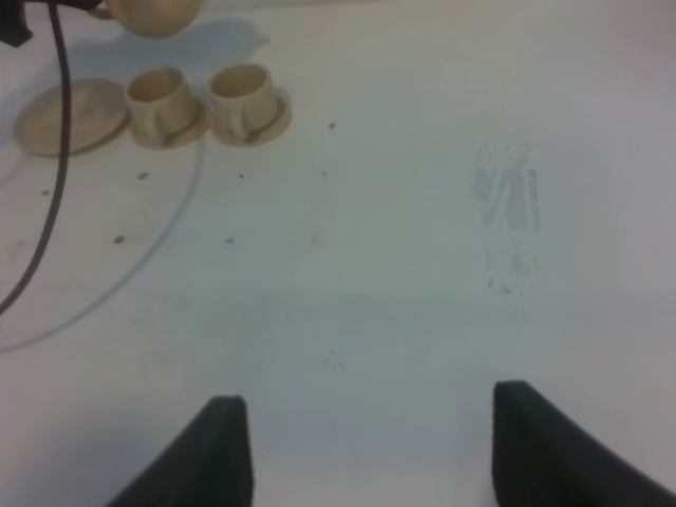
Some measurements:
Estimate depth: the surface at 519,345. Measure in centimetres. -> Roughly 39 cm.
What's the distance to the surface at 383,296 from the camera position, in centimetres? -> Roughly 42 cm from the viewpoint.
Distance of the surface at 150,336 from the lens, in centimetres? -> Roughly 42 cm from the viewpoint.
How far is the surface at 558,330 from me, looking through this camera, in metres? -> About 0.39 m.
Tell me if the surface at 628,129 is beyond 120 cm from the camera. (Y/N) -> N
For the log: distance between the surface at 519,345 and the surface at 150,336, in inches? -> ~9 in
